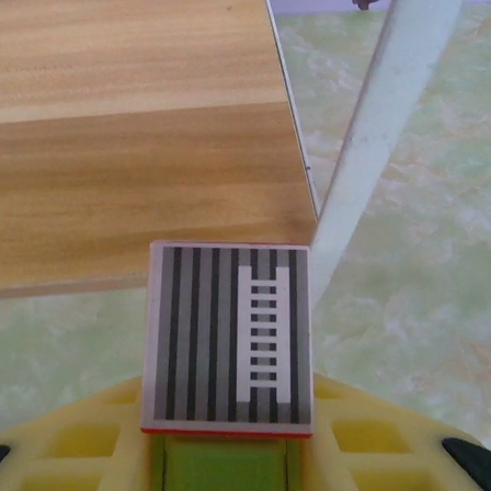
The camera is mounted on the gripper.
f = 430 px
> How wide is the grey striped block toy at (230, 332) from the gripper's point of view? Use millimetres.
25
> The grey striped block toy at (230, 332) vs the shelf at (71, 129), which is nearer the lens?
grey striped block toy
